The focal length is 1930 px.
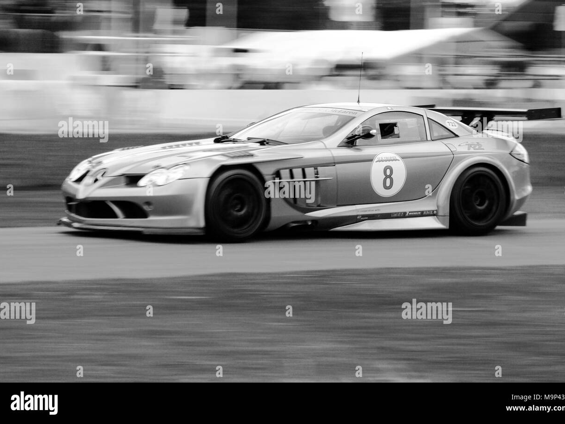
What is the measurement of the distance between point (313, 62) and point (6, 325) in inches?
885

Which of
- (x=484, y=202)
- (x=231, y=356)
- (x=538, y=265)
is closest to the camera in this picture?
(x=231, y=356)

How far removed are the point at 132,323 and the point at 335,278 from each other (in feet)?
10.3

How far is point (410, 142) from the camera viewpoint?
714 inches

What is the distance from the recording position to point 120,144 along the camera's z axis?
95.6 ft

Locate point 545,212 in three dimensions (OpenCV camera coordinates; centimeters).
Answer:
(337, 1, 2480)

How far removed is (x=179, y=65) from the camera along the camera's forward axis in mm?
31085

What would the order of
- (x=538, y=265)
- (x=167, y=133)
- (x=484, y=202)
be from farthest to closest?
(x=167, y=133) > (x=484, y=202) > (x=538, y=265)

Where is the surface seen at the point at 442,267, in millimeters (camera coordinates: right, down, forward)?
(1235, 432, 14956)

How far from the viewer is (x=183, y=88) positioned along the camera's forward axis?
3062 cm

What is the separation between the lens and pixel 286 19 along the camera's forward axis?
33969 mm

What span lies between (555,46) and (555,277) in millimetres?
22959

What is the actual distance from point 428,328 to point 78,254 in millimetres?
4805

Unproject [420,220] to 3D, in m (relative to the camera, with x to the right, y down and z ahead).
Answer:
(1.28, 0.08, 17.92)

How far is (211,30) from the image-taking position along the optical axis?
32817 mm

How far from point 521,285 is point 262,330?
3.54 metres

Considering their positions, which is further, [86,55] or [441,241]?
[86,55]

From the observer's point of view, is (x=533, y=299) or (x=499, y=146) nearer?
(x=533, y=299)

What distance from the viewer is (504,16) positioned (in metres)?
36.1

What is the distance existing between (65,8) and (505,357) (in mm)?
21108

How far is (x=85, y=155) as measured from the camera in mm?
28402

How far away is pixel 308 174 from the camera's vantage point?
55.3 feet
